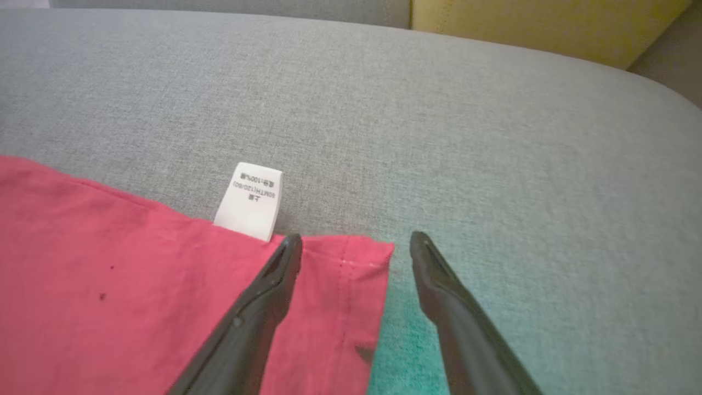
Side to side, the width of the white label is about 3 cm.
